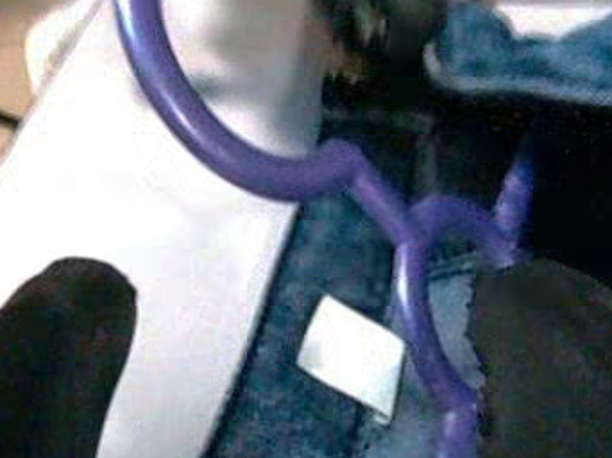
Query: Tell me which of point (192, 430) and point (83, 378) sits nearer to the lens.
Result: point (83, 378)
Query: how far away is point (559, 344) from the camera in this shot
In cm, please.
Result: 8.0
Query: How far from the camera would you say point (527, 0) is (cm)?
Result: 29.3
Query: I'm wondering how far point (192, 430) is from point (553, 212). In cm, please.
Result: 10.8
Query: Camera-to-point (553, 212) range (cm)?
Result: 19.3
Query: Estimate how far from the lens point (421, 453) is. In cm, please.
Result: 16.2
